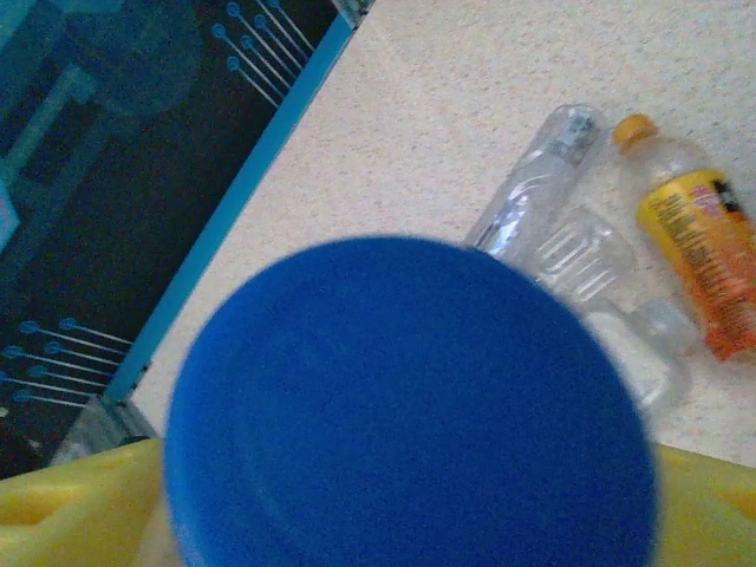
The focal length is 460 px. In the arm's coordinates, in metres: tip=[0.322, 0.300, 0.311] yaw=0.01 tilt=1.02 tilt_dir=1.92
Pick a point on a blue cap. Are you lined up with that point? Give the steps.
Blue cap: pixel (408, 414)
Going straight down, the gripper lands at: (386, 459)
Gap right in the image ~ 0.020 m
Gap up in the image ~ 0.001 m
Image right, in the arm's axes = (cos(yaw), sin(yaw)) = (cos(0.01), sin(0.01)) = (1.000, 0.010)
Image up, in the arm's axes = (-sin(yaw), cos(yaw)) = (-0.010, 1.000)
Move = gap right * image right + gap up * image up = 0.020 * (1.000, 0.010) + 0.001 * (-0.010, 1.000) = (0.020, 0.001) m
Goal = tip + move = (0.322, 0.300) + (0.020, 0.001) = (0.342, 0.301) m
Length of the move = sqrt(0.020**2 + 0.001**2) = 0.02002 m
Lined up (within 0.02 m)? 0.02002 >= 0.02, so no
